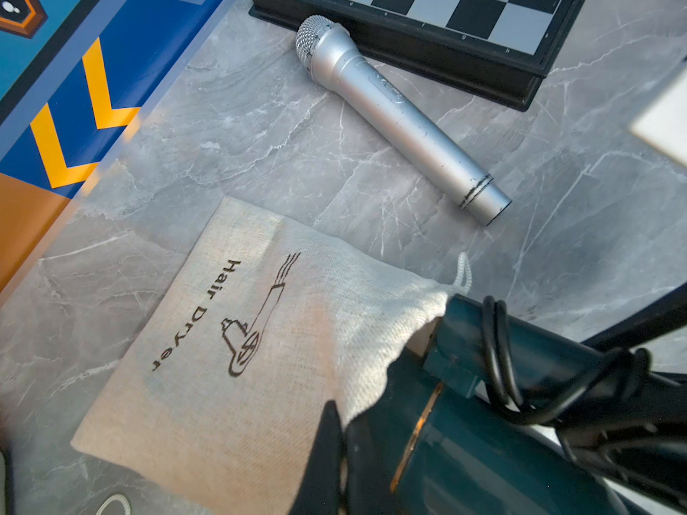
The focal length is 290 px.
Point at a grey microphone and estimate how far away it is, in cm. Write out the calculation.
Pixel: (335, 63)
Opposite edges: (300, 25), (492, 219)
Apparent size = √((492 − 300)² + (219 − 25)²) = 273 px
Actual size ≈ 22.8 cm
Distance from the camera = focal length × actual size ÷ apparent size = 290 × 22.8 ÷ 273 = 24.2 cm
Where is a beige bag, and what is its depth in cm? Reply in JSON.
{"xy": [272, 292], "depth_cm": 22.2}
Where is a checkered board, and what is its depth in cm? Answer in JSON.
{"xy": [511, 21], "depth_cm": 22.9}
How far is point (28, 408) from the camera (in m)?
0.288
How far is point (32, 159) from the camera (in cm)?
31.4
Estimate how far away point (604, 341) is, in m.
0.137
